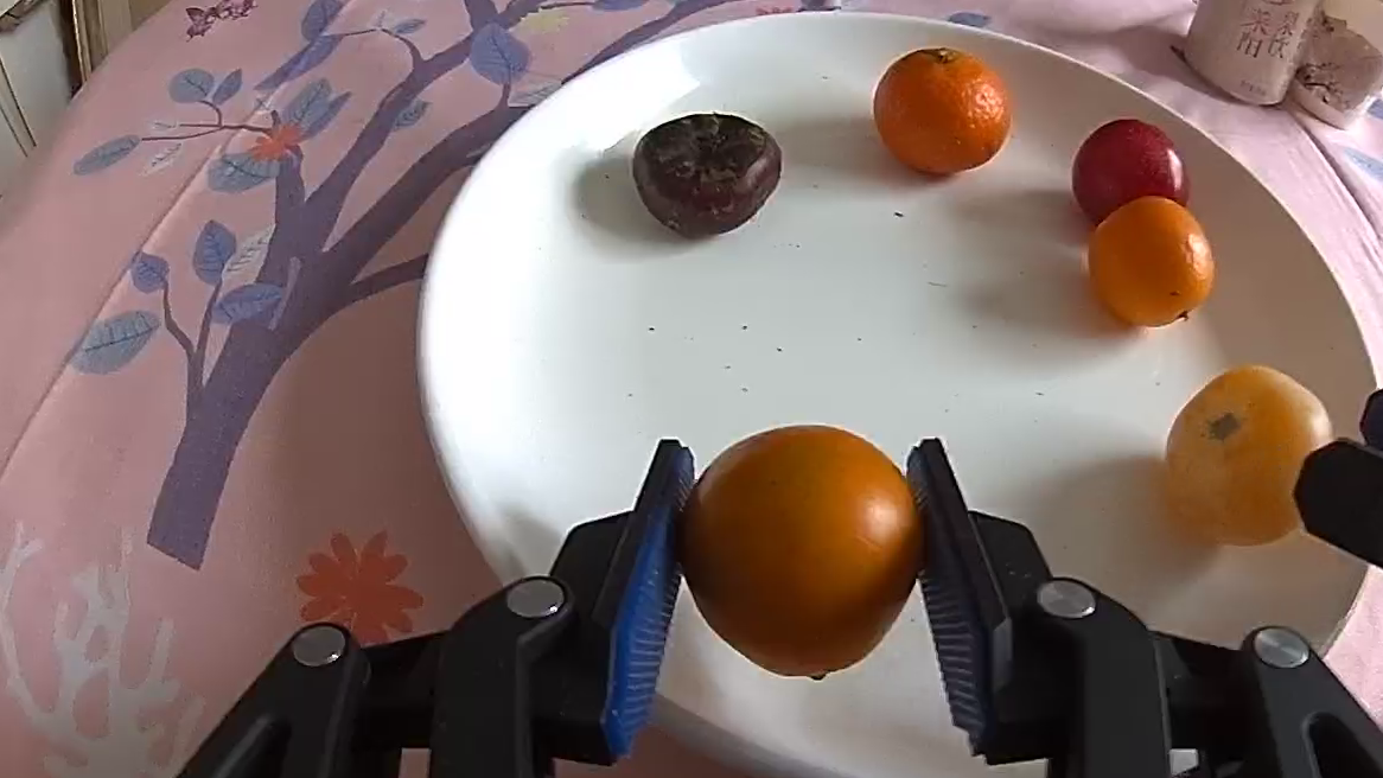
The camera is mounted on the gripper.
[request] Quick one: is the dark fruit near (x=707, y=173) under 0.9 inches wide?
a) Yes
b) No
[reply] b
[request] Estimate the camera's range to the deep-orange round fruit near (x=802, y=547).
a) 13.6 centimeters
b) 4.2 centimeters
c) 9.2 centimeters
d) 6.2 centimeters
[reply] c
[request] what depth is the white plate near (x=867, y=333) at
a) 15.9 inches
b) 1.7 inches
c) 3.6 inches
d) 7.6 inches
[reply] d
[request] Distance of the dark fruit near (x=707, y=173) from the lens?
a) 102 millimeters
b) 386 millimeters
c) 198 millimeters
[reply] c
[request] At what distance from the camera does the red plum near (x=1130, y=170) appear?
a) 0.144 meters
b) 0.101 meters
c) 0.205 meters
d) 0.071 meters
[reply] c
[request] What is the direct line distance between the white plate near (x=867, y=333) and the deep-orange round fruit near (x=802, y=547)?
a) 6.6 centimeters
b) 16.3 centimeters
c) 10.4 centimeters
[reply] c
